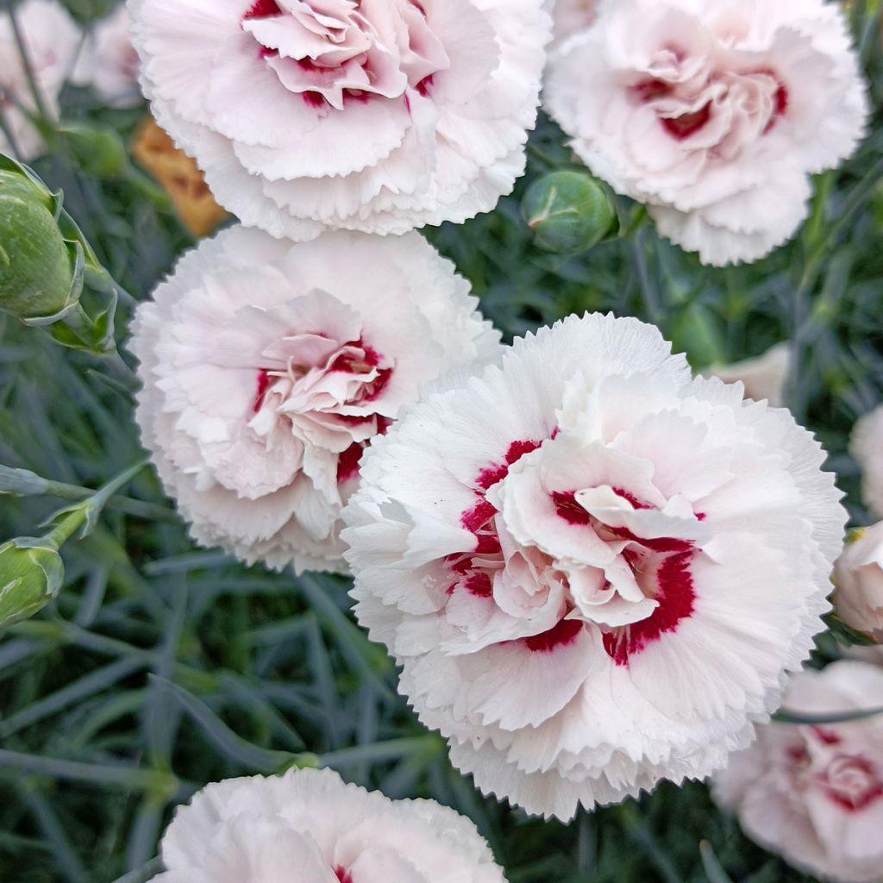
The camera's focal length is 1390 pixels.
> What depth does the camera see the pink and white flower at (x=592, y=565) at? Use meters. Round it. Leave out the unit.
0.13
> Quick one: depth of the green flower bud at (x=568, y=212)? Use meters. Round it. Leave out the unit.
0.17
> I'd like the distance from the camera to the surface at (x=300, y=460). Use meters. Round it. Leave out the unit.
0.16
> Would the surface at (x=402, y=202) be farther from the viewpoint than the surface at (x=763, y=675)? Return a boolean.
true
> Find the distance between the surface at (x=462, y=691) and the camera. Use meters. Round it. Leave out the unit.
0.14
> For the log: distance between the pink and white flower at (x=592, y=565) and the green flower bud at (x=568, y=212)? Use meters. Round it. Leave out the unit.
0.06
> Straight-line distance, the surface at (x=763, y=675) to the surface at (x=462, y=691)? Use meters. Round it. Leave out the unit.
0.03
